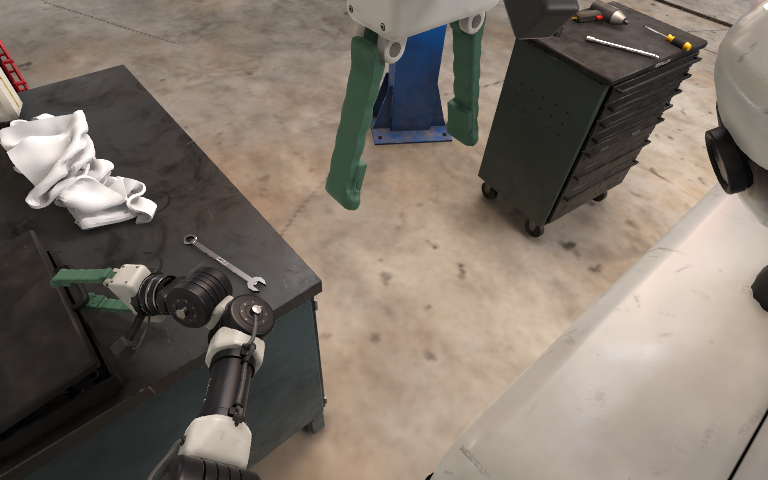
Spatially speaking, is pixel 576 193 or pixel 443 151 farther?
pixel 443 151

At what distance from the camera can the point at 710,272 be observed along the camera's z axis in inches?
9.08

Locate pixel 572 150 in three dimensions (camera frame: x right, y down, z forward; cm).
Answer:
(74.9, -35.5, 176.9)

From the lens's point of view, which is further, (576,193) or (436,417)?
(576,193)

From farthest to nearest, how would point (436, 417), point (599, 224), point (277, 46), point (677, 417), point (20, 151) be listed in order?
point (277, 46) > point (599, 224) > point (436, 417) > point (20, 151) > point (677, 417)

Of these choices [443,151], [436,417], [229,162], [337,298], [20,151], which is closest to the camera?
[20,151]

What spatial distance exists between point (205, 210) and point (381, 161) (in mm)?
1595

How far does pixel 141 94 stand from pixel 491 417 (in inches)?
60.00

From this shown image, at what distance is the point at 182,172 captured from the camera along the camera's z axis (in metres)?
1.151

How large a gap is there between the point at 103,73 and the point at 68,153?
0.604m

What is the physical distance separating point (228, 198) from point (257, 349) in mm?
562

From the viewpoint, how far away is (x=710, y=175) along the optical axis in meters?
2.647

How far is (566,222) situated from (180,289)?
2085 millimetres

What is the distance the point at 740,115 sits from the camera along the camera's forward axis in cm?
13.4

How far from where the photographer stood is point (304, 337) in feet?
3.455

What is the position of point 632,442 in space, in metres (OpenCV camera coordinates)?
(0.092, 0.075, 0.165)

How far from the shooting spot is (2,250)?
832mm

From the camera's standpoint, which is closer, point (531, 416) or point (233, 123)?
point (531, 416)

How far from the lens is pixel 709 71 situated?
11.631ft

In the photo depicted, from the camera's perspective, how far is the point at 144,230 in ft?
3.324

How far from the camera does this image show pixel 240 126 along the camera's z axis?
2705mm

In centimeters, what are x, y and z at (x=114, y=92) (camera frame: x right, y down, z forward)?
(-83.2, -45.6, 137.6)

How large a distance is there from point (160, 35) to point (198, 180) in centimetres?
296.7
